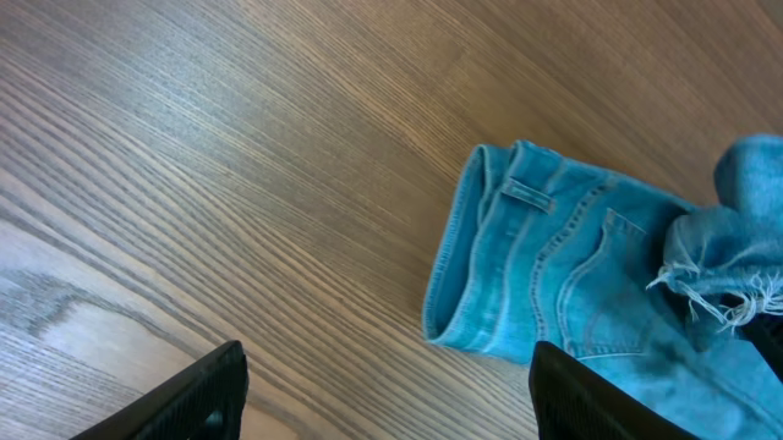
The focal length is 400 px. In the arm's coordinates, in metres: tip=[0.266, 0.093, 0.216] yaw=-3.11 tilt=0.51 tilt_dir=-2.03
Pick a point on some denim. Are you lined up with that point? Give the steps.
Denim: at (551, 258)
Going straight down, the gripper lands at: (316, 259)
Gap right in the picture ≈ 0.172 m
Gap up in the picture ≈ 0.004 m
Picture right, in the arm's axes = (cos(yaw), sin(yaw)) = (cos(-3.11), sin(-3.11)) = (-1.000, -0.032)
Picture up, in the arm's axes = (-sin(yaw), cos(yaw)) = (0.032, -1.000)
Move = gap right × picture right + gap up × picture up = 0.172 × (-1.000, -0.032) + 0.004 × (0.032, -1.000) = (-0.172, -0.010) m
New position = tip + move = (0.266, 0.093) + (-0.172, -0.010) = (0.094, 0.083) m
Length of the move = √((-0.172)² + (-0.010)²) = 0.172 m
Lined up (within 0.02 m)? 0.172 ≥ 0.02, so no
